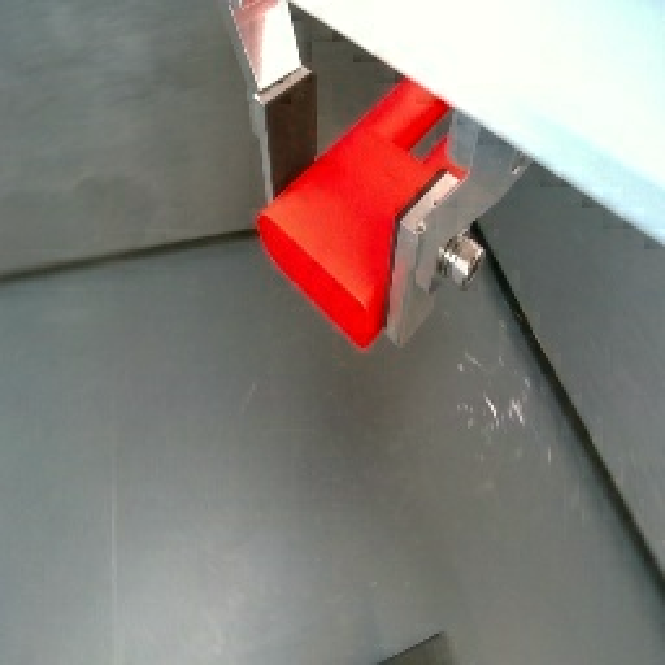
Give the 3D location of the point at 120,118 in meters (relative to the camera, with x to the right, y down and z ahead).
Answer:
(-0.126, -0.099, 0.247)

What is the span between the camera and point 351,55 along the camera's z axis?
0.892ft

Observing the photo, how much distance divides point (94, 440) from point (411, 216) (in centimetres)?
19.2

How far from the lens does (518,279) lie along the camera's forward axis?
0.263 m

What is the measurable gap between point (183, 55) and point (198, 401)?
16.0 cm

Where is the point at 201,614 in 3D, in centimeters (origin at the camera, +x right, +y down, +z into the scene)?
(-5.6, 9.5, 18.1)

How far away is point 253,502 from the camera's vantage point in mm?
204

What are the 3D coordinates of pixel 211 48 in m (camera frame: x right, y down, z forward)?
(-0.071, -0.134, 0.252)

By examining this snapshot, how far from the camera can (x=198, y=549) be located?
193 mm

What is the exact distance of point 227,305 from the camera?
0.257 meters

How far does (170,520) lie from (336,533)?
0.268ft

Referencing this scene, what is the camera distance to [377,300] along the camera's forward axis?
0.121 metres

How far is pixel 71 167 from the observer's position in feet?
0.807

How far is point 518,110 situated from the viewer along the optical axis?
0.068m

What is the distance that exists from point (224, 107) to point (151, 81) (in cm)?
4.4

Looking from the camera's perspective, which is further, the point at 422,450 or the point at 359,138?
the point at 422,450

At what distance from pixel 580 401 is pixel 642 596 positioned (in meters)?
0.074

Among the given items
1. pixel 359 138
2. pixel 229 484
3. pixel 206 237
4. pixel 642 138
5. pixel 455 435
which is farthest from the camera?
pixel 206 237

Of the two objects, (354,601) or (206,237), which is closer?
(354,601)

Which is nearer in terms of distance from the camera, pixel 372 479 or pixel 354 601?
pixel 354 601

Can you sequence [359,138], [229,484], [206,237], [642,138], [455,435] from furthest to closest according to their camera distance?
[206,237]
[455,435]
[229,484]
[359,138]
[642,138]

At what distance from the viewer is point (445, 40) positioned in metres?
0.074

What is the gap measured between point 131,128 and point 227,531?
190 mm
